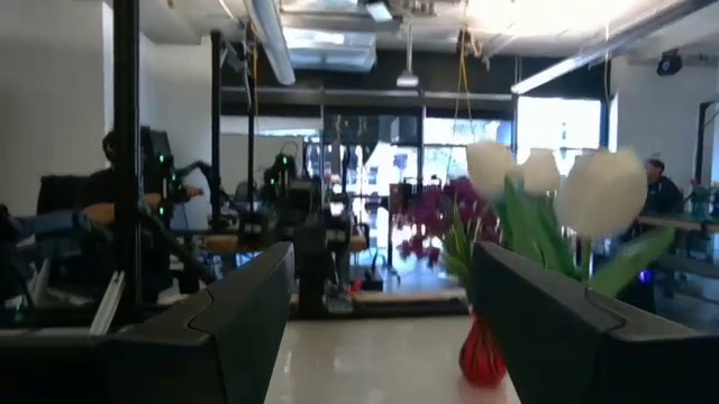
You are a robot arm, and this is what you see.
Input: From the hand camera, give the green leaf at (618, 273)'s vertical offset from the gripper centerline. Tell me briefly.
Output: Estimate: 2.1 inches down.
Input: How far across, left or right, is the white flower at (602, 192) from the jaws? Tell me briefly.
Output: About 4.2 inches right.
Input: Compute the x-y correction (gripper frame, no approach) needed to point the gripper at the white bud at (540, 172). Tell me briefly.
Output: The gripper should go 5.6 inches right and 1.1 inches down.
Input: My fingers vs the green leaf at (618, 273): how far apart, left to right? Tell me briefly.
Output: I'd say 5.3 inches right.
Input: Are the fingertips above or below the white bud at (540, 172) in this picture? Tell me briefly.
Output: In the picture, the fingertips are below the white bud at (540, 172).
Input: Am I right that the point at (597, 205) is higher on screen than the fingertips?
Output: Yes.
